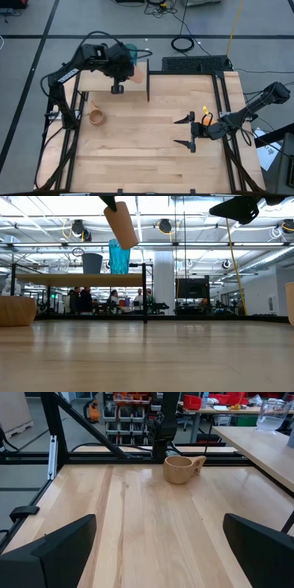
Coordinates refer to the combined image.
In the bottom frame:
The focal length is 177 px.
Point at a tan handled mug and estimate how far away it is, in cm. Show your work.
Position in the image: (181, 469)
Edges: (184, 456), (184, 483)
Span in the image = 483 - 456 = 27 px
Physical span ≈ 8.7 cm
Distance from the camera = focal length * physical span / span in the image = 177 * 8.7 / 27 = 57.0 cm
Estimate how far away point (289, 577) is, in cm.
6.4
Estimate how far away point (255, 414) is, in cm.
214.0
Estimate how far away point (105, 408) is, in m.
2.113
